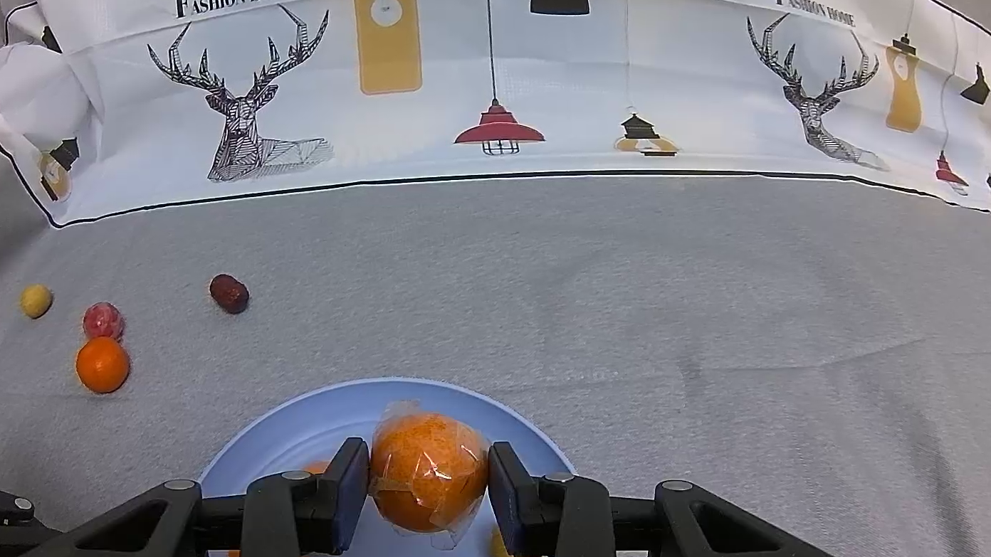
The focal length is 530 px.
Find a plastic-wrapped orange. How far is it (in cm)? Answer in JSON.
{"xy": [428, 459], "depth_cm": 13.4}
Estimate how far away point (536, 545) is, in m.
0.095
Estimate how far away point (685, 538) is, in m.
0.071
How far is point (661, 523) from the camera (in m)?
0.084
